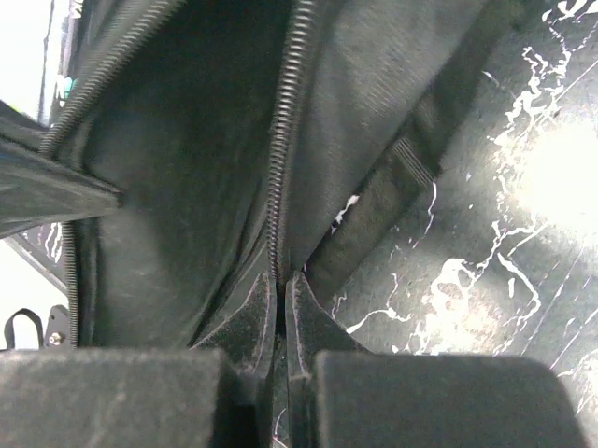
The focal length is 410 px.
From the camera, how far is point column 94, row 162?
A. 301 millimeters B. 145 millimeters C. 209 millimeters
B. 145 millimeters
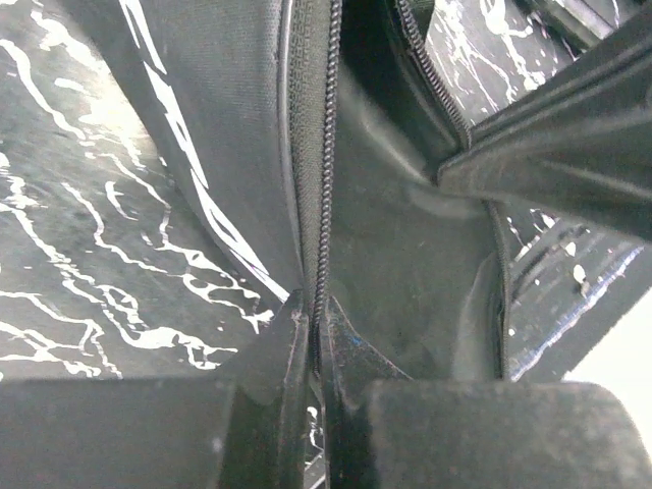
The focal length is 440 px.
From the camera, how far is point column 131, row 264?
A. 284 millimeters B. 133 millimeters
A. 284 millimeters
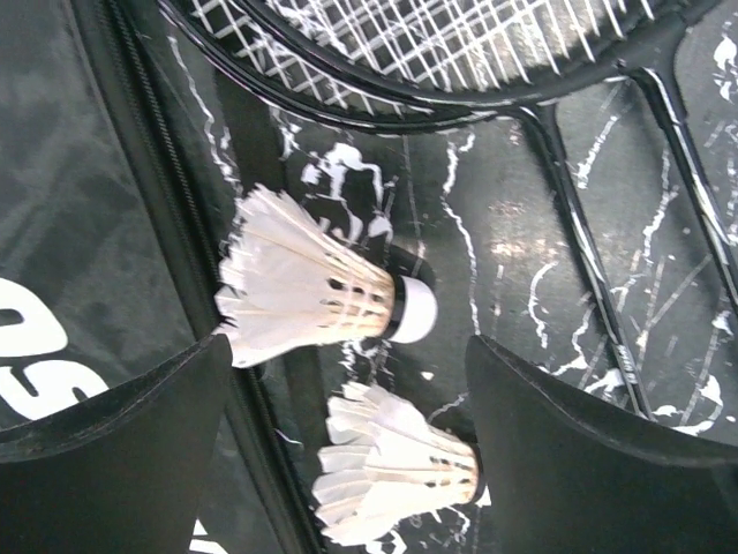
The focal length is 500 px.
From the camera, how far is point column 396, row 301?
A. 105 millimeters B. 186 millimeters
B. 186 millimeters
